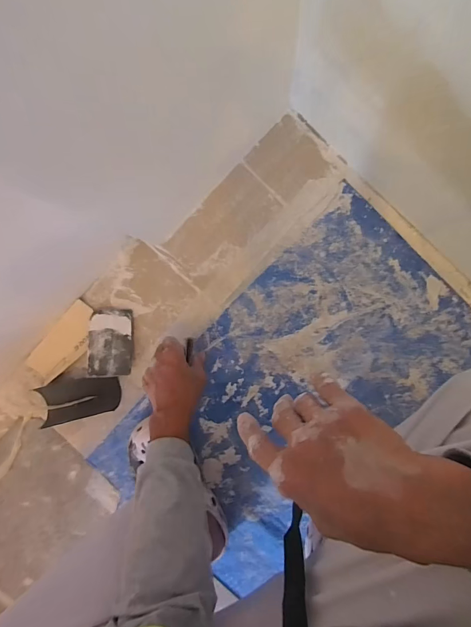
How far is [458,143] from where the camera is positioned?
33.8 centimetres

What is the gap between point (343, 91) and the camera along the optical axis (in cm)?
41.4

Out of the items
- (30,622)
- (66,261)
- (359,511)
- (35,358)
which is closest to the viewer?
(359,511)

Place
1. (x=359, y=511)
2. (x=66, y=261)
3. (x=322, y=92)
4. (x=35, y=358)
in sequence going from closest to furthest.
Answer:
(x=359, y=511)
(x=322, y=92)
(x=66, y=261)
(x=35, y=358)

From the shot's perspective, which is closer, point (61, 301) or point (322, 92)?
point (322, 92)

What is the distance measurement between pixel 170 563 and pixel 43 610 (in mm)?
132

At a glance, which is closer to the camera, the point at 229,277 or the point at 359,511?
the point at 359,511

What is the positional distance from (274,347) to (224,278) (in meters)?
0.14

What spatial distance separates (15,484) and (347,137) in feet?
2.68

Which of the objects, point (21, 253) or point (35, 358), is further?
point (35, 358)

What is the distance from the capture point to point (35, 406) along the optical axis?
2.088 feet

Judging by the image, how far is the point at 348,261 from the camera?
57.1 centimetres

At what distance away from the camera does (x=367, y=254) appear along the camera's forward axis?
56.8cm

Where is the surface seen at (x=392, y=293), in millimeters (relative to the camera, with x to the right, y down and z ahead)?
(258, -32, 564)

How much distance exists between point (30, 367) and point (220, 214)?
42.9cm

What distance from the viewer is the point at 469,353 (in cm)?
56.2

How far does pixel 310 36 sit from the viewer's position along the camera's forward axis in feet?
1.25

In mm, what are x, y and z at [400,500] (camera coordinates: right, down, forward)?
(93, 105, 191)

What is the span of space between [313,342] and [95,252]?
15.48 inches

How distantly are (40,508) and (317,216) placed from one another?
2.389ft

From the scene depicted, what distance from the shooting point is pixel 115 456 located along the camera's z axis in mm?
629

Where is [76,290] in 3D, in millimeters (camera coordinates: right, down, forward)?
(-267, -37, 598)

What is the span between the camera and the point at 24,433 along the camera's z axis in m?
0.64
